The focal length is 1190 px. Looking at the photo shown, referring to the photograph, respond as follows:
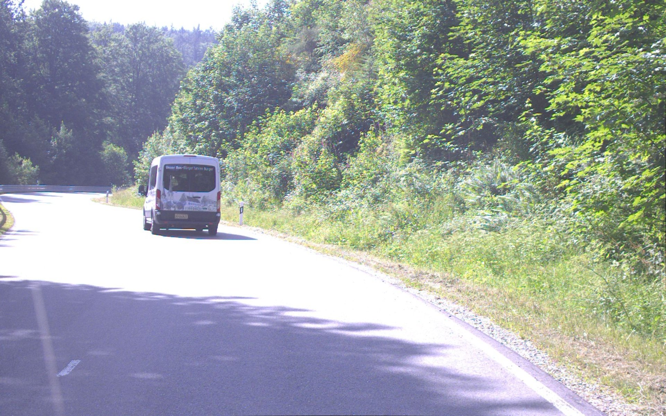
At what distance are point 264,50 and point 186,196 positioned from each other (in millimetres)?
39334

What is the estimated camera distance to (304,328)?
13.0 meters

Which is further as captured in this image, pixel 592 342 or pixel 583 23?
pixel 583 23

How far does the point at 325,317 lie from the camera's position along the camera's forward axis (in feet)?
46.1

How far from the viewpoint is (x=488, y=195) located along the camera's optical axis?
29.2m

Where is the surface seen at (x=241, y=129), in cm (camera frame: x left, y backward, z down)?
(549, -7349, -459)

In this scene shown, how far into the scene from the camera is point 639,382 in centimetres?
928

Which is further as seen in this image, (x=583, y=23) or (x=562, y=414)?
(x=583, y=23)

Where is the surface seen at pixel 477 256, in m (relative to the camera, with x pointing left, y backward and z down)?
(-2.98, -24.22, 1.06)

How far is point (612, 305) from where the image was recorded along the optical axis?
1562 centimetres

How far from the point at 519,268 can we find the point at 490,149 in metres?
15.4

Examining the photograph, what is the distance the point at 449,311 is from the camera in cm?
1485

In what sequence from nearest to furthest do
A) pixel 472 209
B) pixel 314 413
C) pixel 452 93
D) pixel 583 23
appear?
1. pixel 314 413
2. pixel 583 23
3. pixel 472 209
4. pixel 452 93

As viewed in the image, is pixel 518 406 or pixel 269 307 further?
pixel 269 307

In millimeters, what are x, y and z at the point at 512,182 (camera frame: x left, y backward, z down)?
(-4415, -28954, -504)

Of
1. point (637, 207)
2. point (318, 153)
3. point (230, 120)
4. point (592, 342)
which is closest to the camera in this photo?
point (592, 342)

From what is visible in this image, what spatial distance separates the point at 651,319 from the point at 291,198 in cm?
3924

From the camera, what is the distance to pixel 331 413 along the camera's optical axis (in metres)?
8.14

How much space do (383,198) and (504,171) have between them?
8532 millimetres

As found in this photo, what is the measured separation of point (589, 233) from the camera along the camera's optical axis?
20544 millimetres

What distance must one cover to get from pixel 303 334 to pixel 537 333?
243 cm

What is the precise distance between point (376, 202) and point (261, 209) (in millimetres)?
14936

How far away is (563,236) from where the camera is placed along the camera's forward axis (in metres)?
21.9
